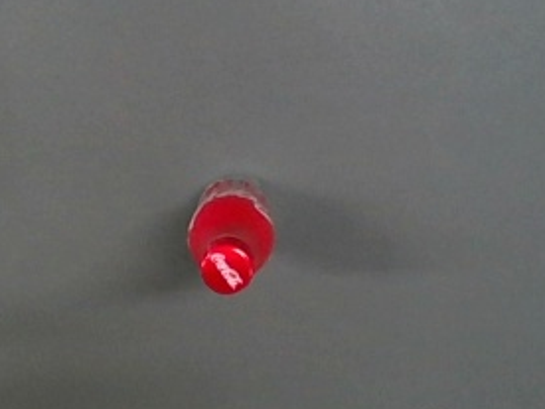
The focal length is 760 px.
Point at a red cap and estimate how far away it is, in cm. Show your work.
Pixel: (228, 269)
Opposite edges: (211, 244), (240, 289)
Size in the image = sqrt((240 - 211)^2 + (289 - 244)^2) = 54 px
Real size: about 2.8 cm
Distance = focal length * real size / size in the image = 760 * 2.8 / 54 = 39.4 cm
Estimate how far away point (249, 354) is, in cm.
59.9
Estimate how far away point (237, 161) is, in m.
0.58
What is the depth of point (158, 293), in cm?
59.4
